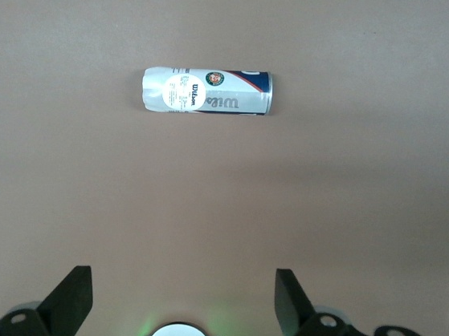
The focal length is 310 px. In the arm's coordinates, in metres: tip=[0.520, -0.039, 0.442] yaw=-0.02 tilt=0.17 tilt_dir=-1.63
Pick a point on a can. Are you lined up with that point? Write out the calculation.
Can: at (172, 89)
Where the gripper would land: (200, 141)
Error right in the image ≈ -0.042 m
Error up in the image ≈ 0.099 m
Image right, in the arm's axes = (cos(yaw), sin(yaw)) = (cos(-0.02), sin(-0.02)) = (1.000, -0.020)
Image up, in the arm's axes = (-sin(yaw), cos(yaw)) = (0.020, 1.000)
Move = error right × image right + error up × image up = -0.042 × (1.000, -0.020) + 0.099 × (0.020, 1.000) = (-0.040, 0.100) m
Target = tip + move = (0.520, -0.039) + (-0.040, 0.100) = (0.480, 0.061) m
Length of the move = √((-0.040)² + 0.100²) = 0.108 m
Lined up (within 0.02 m)? 0.108 ≥ 0.02, so no
